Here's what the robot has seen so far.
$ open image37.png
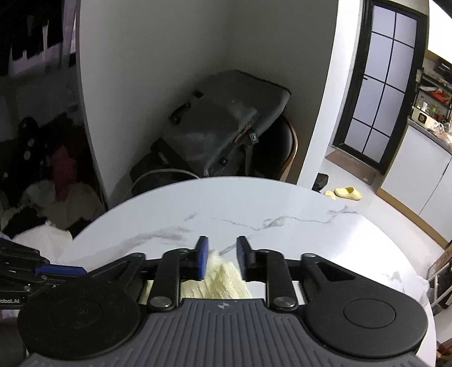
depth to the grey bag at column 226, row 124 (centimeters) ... 64
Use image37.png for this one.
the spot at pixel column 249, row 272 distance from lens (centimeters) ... 10
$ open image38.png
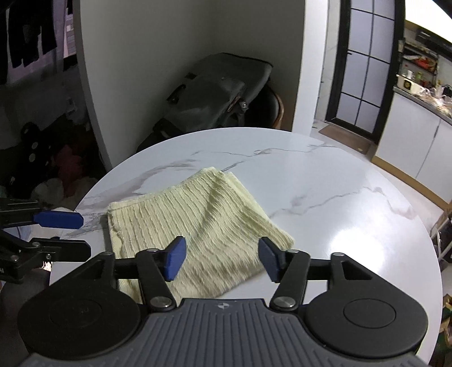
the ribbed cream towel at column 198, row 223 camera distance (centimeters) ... 24
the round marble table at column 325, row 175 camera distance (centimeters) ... 33
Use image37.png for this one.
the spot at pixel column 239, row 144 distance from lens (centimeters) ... 63
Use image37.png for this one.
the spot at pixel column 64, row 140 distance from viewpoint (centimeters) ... 133
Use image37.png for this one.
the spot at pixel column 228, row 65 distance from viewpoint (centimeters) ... 81
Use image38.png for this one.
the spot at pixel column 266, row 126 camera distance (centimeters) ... 70
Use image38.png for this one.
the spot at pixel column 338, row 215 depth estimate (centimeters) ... 26
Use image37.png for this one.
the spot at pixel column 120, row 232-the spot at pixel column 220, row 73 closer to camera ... spot at pixel column 120, row 232
